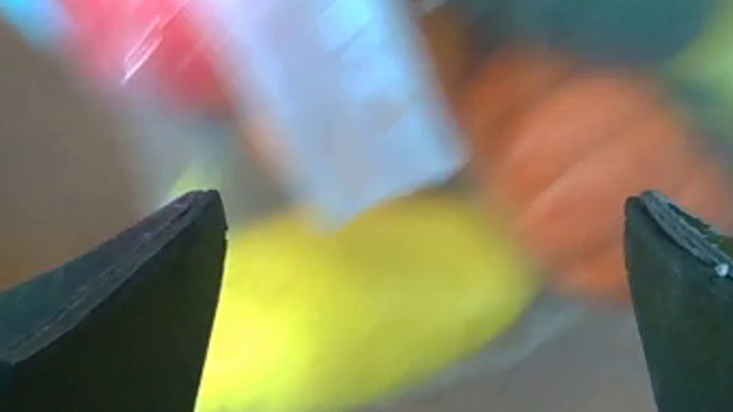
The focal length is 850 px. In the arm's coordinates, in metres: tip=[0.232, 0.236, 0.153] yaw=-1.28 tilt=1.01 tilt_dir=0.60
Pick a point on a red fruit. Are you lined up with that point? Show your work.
Red fruit: pixel (134, 5)
Going straight down, the gripper lands at: (542, 194)
Gap right in the picture: about -0.075 m
Gap up in the picture: about 0.043 m
Picture right, in the arm's axes = (cos(yaw), sin(yaw)) = (cos(-1.28), sin(-1.28)) = (0.287, -0.958)
Picture up, in the arm's axes = (-sin(yaw), cos(yaw)) = (0.958, 0.287)
Move = gap right * picture right + gap up * picture up = -0.075 * (0.287, -0.958) + 0.043 * (0.958, 0.287) = (0.020, 0.084) m
Goal = tip + move = (0.232, 0.236) + (0.020, 0.084) = (0.252, 0.320) m
Length of the move = sqrt(0.020^2 + 0.084^2) = 0.086 m
Lined up (within 0.02 m)? 0.086 >= 0.02, so no
